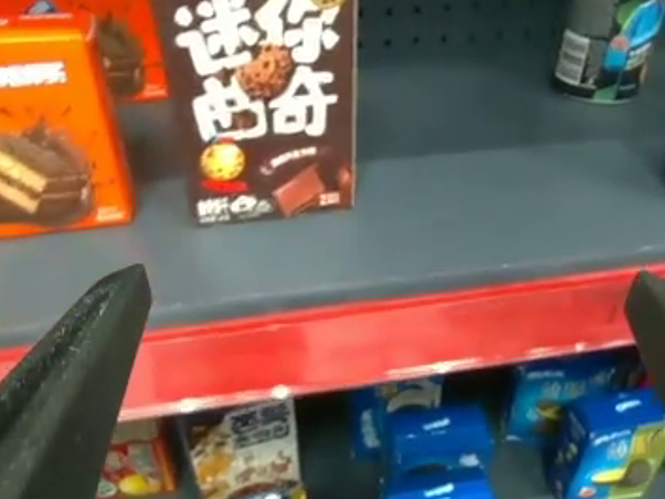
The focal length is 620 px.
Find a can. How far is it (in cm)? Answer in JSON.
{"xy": [616, 61], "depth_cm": 44.5}
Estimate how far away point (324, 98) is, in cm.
31.0
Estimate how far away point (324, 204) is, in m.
0.352
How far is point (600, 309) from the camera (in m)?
0.326
